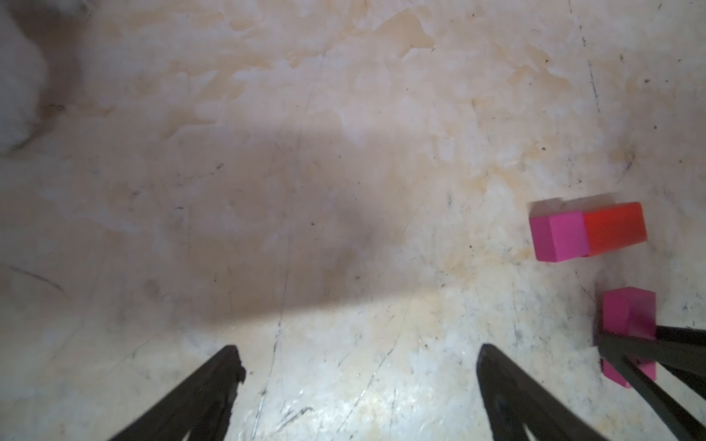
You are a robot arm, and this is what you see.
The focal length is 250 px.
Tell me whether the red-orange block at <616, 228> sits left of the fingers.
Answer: Nope
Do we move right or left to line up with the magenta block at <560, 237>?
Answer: Right
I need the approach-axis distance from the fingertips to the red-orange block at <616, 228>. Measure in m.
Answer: 0.094 metres
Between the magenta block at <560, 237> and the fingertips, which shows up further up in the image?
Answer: The magenta block at <560, 237>
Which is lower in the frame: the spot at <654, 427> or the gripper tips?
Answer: The spot at <654, 427>
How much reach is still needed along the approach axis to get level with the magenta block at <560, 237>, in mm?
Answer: 81 millimetres
